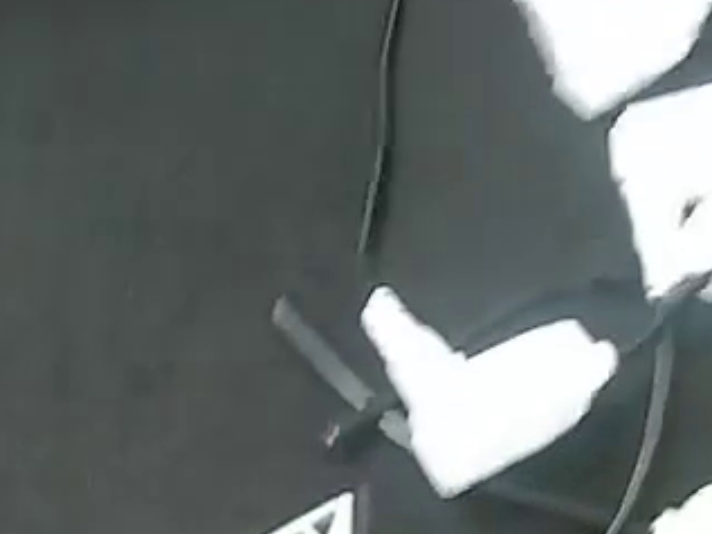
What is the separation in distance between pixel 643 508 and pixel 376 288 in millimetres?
101

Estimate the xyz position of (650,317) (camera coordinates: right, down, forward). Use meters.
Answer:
(0.092, 0.016, 0.313)

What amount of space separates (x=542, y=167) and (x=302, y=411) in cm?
11.4

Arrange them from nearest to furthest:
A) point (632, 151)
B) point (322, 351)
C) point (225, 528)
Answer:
point (225, 528) → point (322, 351) → point (632, 151)

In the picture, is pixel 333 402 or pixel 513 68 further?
pixel 513 68

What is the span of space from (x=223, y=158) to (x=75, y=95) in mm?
48

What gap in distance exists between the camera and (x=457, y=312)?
0.306 metres

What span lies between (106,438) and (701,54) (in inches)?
9.35

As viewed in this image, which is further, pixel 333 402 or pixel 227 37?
pixel 227 37

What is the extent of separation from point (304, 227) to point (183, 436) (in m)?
0.074

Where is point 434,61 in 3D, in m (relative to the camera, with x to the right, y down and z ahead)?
(0.026, -0.068, 0.344)

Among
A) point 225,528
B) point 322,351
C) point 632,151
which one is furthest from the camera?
point 632,151

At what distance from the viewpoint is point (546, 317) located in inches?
12.15

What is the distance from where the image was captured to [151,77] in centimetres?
32.9

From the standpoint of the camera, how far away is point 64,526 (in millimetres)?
268

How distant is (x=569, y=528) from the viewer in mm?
282

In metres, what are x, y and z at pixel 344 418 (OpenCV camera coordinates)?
(-0.003, 0.043, 0.289)

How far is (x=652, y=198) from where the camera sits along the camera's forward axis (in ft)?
1.050

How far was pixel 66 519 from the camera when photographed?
0.269 meters

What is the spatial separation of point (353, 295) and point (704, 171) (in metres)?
0.116

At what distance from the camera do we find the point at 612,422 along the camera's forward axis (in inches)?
11.68

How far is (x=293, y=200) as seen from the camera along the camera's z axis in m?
0.316
